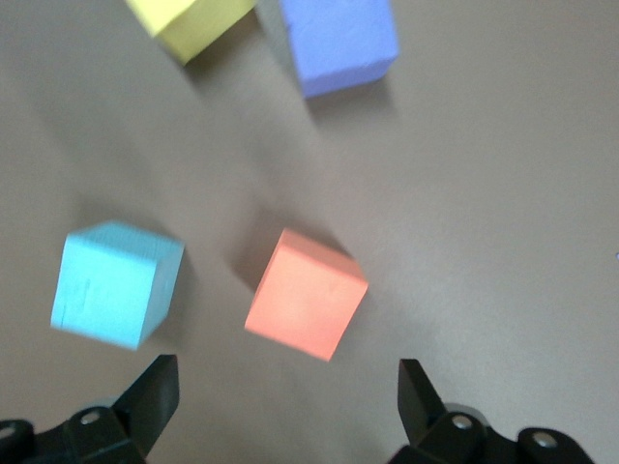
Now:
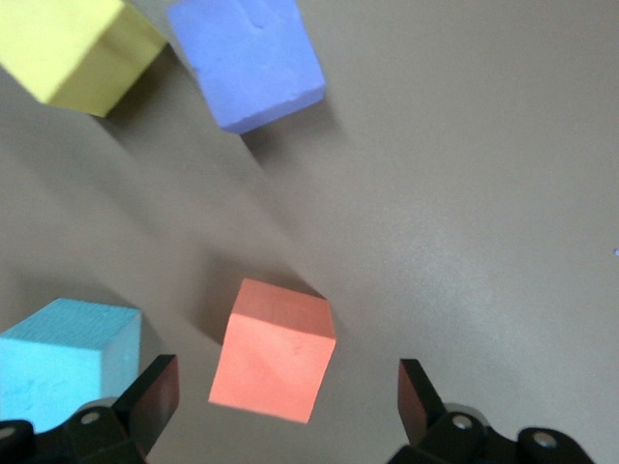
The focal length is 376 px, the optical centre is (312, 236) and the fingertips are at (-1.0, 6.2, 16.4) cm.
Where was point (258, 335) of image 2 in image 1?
[299, 269]
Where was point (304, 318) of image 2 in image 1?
[339, 264]
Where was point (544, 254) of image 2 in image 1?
[552, 248]
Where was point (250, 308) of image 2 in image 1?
[294, 247]
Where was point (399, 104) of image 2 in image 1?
[447, 94]
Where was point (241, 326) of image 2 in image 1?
[286, 258]
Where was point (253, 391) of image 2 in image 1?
[286, 323]
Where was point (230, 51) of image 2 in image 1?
[322, 14]
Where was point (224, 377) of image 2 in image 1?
[262, 306]
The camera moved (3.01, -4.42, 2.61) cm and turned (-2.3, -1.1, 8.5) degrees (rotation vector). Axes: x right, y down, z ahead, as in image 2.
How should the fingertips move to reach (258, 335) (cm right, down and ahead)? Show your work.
In image 1: (299, 269)
Lens distortion: small
Without the rotation = (299, 269) rotated by (2.3, 1.1, -8.5) degrees = (310, 255)
Disparity in y = 255 − 335 = -80 px
Pixels from centre = 255 − 236 = 19 px
Depth = (focal length × move down − pixels from centre × move ahead) / disparity = (376 × (-4.42) − 19 × 2.61) / (-80) = (-1661.92 − 49.59) / (-80) = -1711.51 / (-80) = 21.4 cm
Right of the camera = (x − centre x) × depth / focal length = (258 − 312) × 21.4 / 376 = -3.1 cm
Down from the camera = (y − centre y) × depth / focal length = (335 − 236) × 21.4 / 376 = 5.6 cm
Offset = (right, down, depth) − fingertips = (-3.1, 5.6, 21.4) − (-1.0, 6.2, 16.4) = (-2.1, -0.6, 5.0) cm
Is that point where the fingertips would close? no
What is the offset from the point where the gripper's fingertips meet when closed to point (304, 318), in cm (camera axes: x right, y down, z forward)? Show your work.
In image 1: (339, 264)
Lens distortion: small
Without the rotation = (339, 264) rotated by (2.3, 1.1, -8.5) degrees = (349, 244)
Disparity in y = 244 − 318 = -74 px
Pixels from centre = 244 − 236 = 8 px
Depth = (focal length × move down − pixels from centre × move ahead) / disparity = (376 × (-4.42) − 8 × 2.61) / (-74) = (-1661.92 − 20.88) / (-74) = -1682.8 / (-74) = 22.7 cm
Right of the camera = (x − centre x) × depth / focal length = (304 − 312) × 22.7 / 376 = -0.5 cm
Down from the camera = (y − centre y) × depth / focal length = (318 − 236) × 22.7 / 376 = 5.0 cm
Offset = (right, down, depth) − fingertips = (-0.5, 5.0, 22.7) − (-1.0, 6.2, 16.4) = (0.5, -1.2, 6.3) cm
Is that point where the fingertips would close? no
